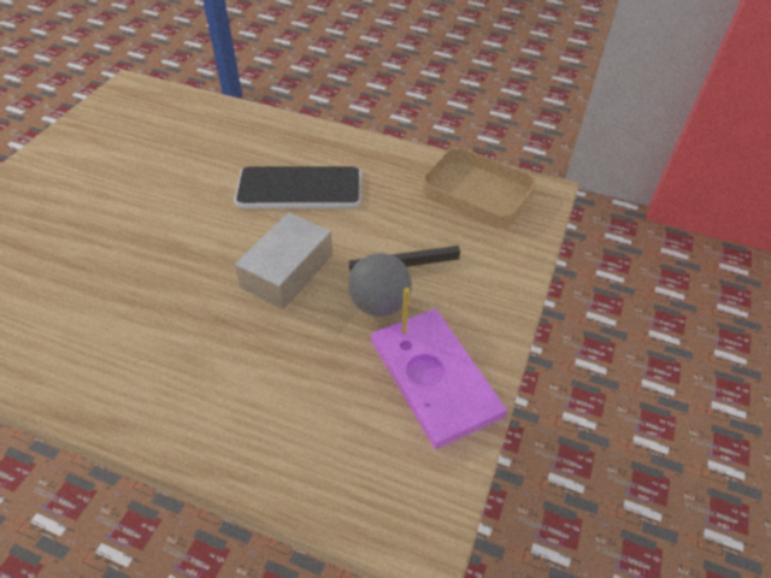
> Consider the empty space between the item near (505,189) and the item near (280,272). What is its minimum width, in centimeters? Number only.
15.2
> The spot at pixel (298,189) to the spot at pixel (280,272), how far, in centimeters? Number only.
17.3
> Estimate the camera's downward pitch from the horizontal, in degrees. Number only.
49
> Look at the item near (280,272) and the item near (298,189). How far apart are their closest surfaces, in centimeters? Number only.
4.9
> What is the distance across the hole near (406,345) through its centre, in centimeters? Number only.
1.3
